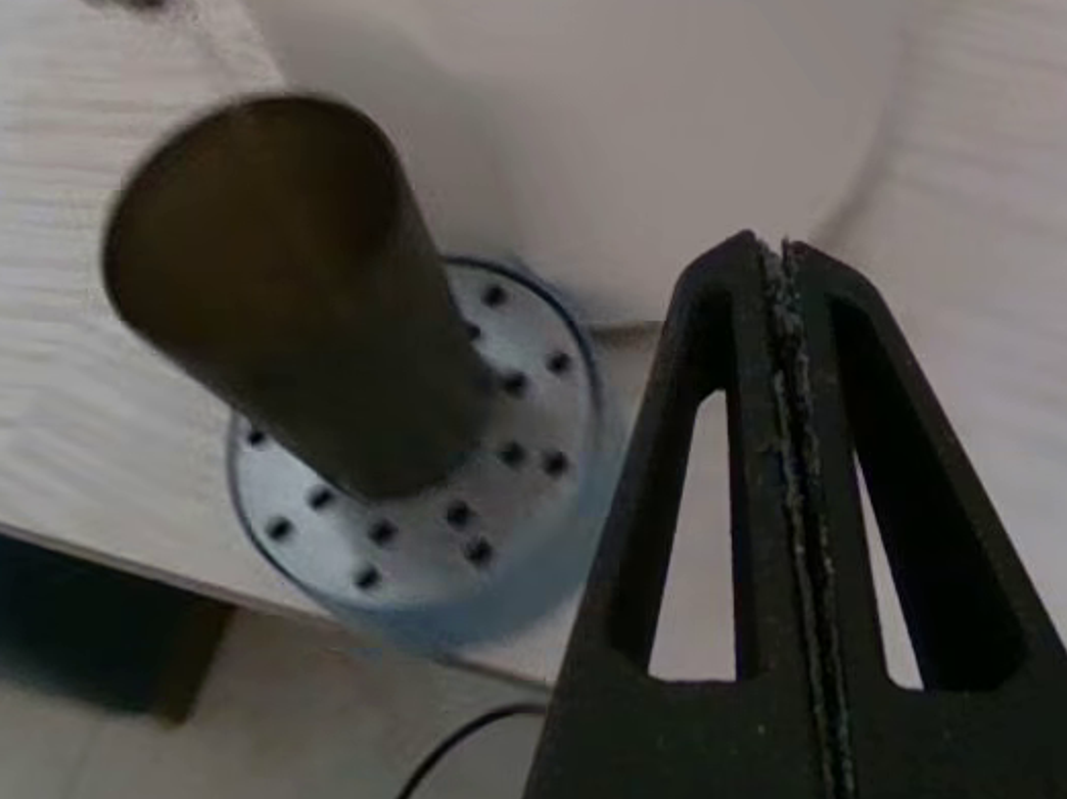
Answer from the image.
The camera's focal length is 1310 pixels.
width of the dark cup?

About 6.9 centimetres

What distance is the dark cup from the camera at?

About 34.0 centimetres

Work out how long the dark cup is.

About 11.4 centimetres

